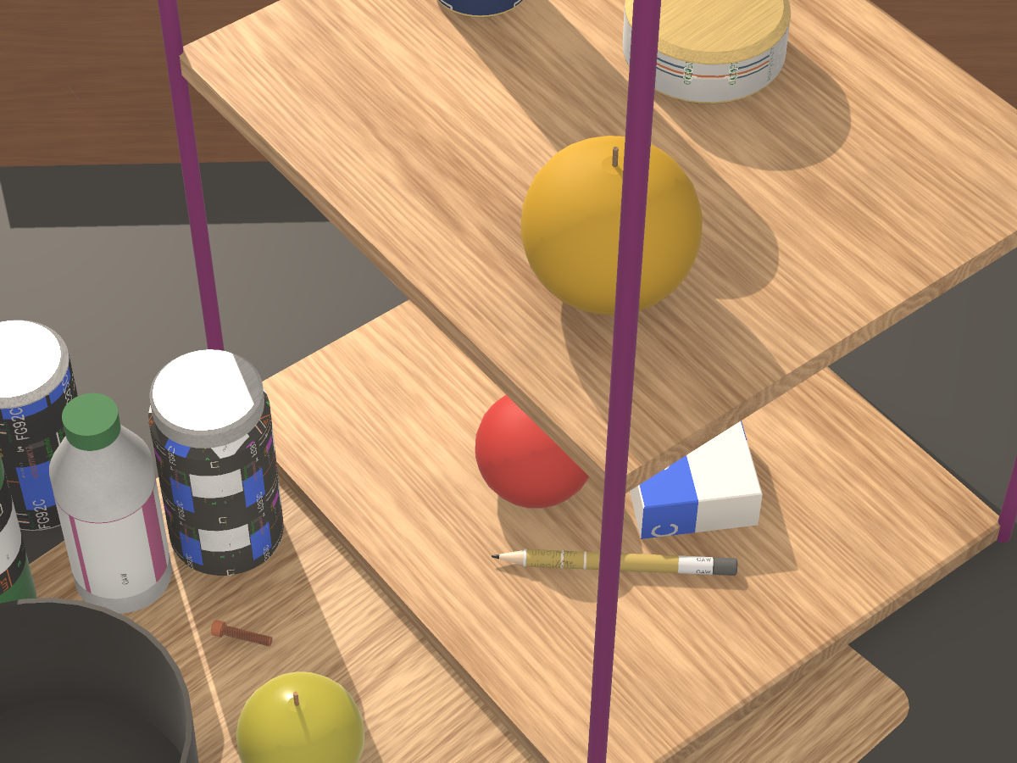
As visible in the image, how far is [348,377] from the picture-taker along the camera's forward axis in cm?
141.8

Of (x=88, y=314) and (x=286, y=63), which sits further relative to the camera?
(x=88, y=314)

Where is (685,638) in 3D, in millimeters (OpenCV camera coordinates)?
(101, 146, 1292)

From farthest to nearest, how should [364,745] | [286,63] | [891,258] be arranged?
1. [364,745]
2. [286,63]
3. [891,258]

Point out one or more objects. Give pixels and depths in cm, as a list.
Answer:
- can [716, 47]: 113.8 cm
- jar [216, 462]: 124.9 cm

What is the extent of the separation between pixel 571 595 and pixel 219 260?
0.360m

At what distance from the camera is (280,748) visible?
119.5 centimetres

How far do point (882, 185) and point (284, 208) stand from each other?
0.531 m

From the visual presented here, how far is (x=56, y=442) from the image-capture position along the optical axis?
1.304 metres

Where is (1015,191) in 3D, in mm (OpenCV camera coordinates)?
(251, -94, 1122)

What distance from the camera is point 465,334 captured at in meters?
1.059

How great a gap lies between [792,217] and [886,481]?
30.6 centimetres

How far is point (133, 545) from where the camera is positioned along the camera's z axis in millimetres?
1276

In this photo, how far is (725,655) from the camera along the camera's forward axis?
50.60 inches

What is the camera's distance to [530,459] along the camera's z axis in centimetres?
130.5

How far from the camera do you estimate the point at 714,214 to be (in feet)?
3.644

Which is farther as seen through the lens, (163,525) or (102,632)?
(163,525)

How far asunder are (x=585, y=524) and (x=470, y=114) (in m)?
0.297
